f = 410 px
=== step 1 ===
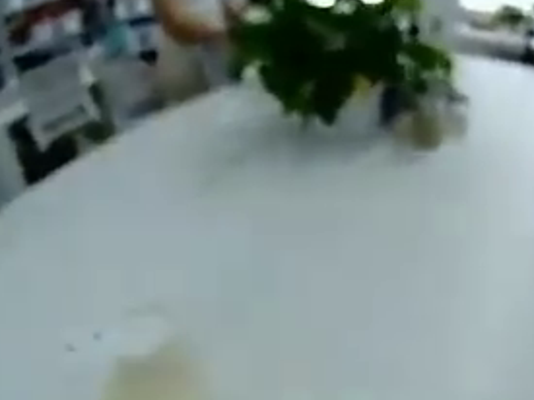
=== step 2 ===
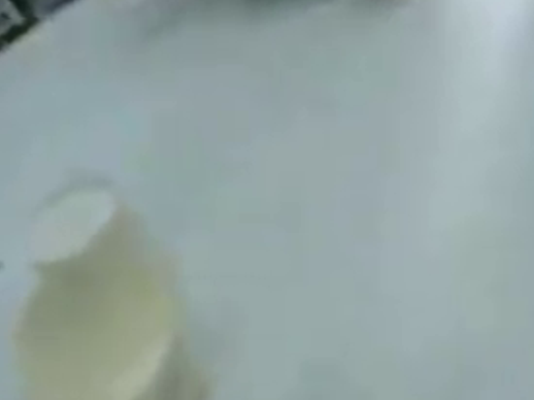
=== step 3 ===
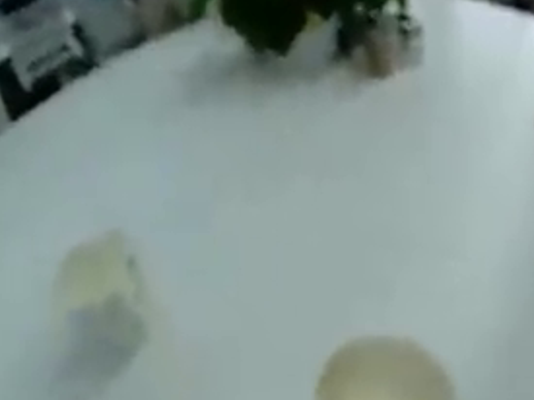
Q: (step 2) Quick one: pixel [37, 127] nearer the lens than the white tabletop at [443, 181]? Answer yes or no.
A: no
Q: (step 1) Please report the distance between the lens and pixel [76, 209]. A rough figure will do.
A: It's roughly 71 cm from the lens.
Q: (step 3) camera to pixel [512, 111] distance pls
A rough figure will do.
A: That's 64 cm.
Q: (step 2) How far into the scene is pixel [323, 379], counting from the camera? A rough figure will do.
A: The depth is 19 cm.
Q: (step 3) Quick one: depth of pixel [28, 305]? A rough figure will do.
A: Approximately 40 cm.
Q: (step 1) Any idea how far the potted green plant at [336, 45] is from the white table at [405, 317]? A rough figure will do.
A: 42 cm
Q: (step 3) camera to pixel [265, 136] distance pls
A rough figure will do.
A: It's 60 cm away.
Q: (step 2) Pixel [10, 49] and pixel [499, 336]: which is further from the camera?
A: pixel [10, 49]
